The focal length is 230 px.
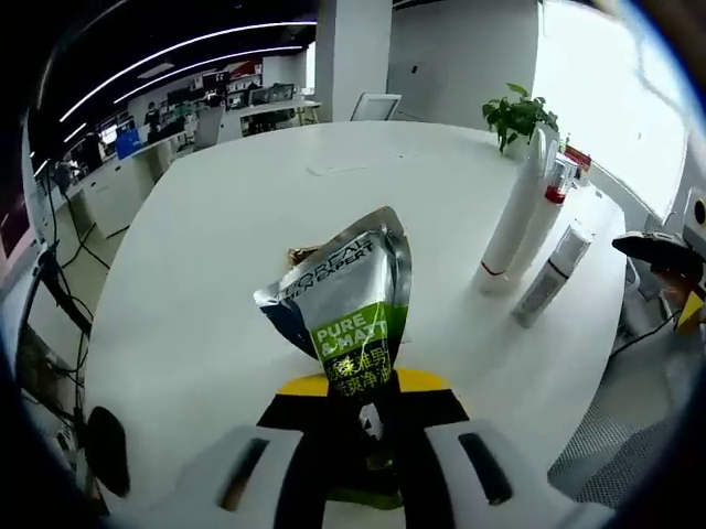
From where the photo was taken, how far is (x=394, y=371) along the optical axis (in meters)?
0.103

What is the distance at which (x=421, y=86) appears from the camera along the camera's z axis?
2502mm

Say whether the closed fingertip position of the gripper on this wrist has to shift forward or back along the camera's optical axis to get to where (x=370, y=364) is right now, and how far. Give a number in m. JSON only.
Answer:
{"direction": "back", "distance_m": 0.027}

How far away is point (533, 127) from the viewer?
599 mm

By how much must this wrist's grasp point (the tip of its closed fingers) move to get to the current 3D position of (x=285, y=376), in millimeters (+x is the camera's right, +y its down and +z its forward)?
(-58, 42, 47)

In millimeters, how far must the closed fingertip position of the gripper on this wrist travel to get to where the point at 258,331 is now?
119

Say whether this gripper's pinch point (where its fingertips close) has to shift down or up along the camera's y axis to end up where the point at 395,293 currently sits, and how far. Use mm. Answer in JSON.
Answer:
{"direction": "up", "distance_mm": 35}

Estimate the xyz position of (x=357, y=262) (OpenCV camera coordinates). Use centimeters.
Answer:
(0.0, -0.1, 12.5)

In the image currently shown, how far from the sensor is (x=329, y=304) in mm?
115

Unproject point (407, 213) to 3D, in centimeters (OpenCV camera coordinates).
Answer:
(7.6, -8.0, 35.3)

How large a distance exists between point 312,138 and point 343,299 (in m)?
0.739

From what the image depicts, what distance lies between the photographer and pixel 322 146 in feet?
2.012

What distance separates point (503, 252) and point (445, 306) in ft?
0.272

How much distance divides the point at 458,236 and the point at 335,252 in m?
0.247

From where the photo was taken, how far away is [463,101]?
6.989ft

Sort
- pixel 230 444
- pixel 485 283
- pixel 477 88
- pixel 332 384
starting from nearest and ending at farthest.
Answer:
1. pixel 230 444
2. pixel 332 384
3. pixel 485 283
4. pixel 477 88

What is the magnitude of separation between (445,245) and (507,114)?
2.819 feet

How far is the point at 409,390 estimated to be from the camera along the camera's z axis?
8.7cm

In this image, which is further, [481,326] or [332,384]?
[481,326]

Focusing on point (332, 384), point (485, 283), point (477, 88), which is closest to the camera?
point (332, 384)

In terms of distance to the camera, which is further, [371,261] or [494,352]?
[494,352]

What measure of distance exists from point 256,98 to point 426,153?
351.2 cm

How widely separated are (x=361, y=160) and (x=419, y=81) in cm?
316.6

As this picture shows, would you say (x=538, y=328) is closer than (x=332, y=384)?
No

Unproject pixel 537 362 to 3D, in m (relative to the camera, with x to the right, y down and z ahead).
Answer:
(0.187, 0.102, 0.174)

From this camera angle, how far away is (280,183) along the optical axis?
16.76 inches

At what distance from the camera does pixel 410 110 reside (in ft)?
9.498
